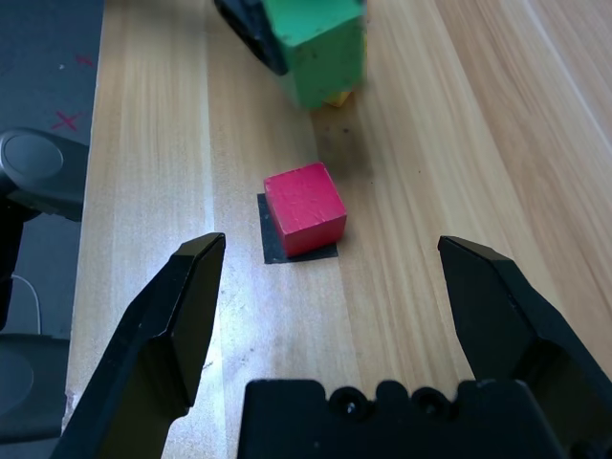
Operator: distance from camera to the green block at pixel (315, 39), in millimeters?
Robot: Maybe 167 millimeters.
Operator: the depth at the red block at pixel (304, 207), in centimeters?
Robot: The camera is 22.4 centimeters from the red block at pixel (304, 207).
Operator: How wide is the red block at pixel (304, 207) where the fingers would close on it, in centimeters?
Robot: I'd put it at 4.2 centimeters.
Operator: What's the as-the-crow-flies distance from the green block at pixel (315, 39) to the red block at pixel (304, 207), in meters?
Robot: Best guess: 0.091 meters.
